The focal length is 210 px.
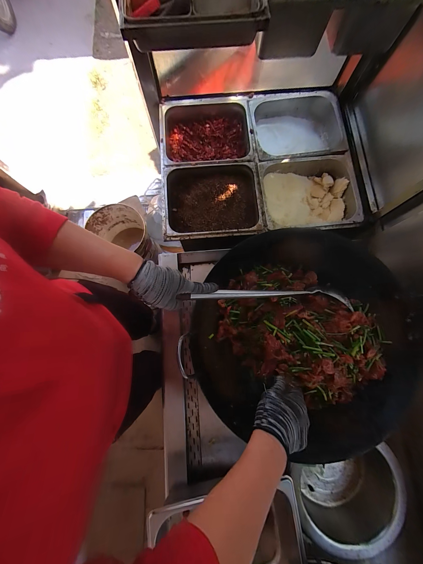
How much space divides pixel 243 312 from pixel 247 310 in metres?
0.011

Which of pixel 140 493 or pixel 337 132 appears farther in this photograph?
pixel 140 493

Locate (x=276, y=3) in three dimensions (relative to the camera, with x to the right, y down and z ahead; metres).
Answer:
(0.130, -0.560, 0.425)

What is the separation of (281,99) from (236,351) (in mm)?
895

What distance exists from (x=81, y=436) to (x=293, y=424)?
285mm

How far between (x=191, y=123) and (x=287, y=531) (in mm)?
1257

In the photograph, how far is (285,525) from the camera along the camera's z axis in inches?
21.39

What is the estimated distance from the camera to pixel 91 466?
0.698 ft

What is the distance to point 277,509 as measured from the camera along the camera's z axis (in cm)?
57.3

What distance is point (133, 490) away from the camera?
1.065 m

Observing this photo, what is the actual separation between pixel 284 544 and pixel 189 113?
1282 mm

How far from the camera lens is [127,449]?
3.469 feet

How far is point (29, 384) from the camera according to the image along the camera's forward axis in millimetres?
164

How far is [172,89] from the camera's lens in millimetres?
731

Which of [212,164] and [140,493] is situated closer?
[212,164]

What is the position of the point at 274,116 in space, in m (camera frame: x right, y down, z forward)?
(0.237, -0.621, 0.791)

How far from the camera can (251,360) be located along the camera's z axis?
20.92 inches

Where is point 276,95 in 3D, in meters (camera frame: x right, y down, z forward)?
(0.236, -0.672, 0.763)

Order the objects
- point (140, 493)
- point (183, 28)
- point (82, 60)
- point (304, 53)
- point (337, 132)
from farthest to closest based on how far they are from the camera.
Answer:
point (82, 60)
point (140, 493)
point (337, 132)
point (304, 53)
point (183, 28)

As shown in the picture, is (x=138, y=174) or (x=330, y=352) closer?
(x=330, y=352)

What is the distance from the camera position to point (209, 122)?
0.778 metres

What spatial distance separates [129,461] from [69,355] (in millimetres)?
1231

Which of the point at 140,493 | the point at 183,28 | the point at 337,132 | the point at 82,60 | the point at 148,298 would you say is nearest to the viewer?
the point at 148,298
